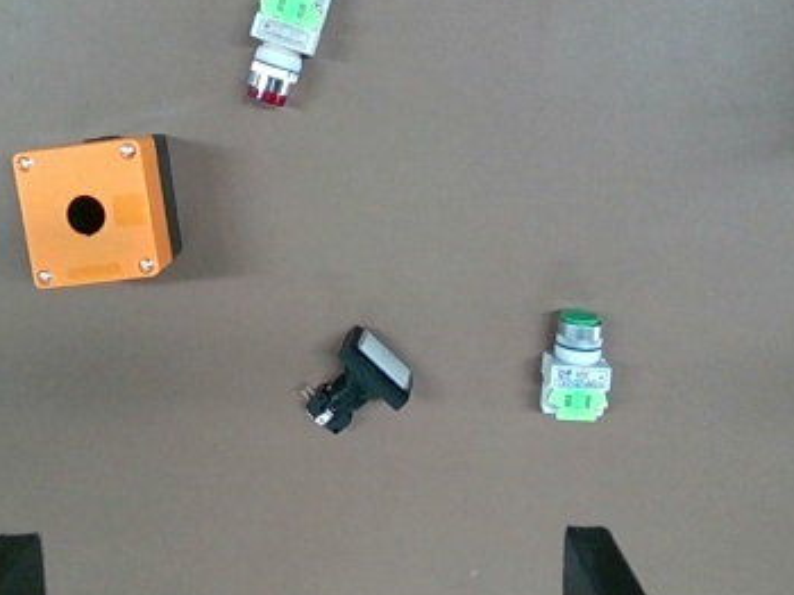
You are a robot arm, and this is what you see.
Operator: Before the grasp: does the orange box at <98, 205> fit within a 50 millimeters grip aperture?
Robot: No
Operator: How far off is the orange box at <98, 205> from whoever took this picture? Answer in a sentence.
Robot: Measured from the camera, the orange box at <98, 205> is 50 centimeters away.
